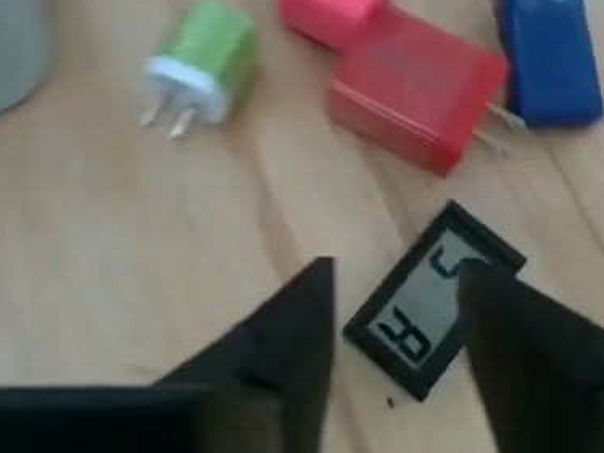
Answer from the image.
Q1. If the arm was aimed at the blue block at (548, 50) but stopped at the dark block at (432, 311), on which side of its target did it miss, right or left?
A1. Left

Q2. If the image were displayed upside down on a monitor, which of the blue block at (548, 50) or the dark block at (432, 311) would a viewer see further down the screen?
A2. The blue block

Q3. To carry something from the green plug over to the blue block at (548, 50), which direction in the camera image does the arm travel, left or right?
A3. Right

Q4. Which direction of camera yaw, right or left, would bring the green plug closer to the middle of the image?
A4. Left

Q5. Were the dark block at (432, 311) exchanged with an item placed at the very middle of the picture, in which direction, left or right, would the item be carried?
A5. Right

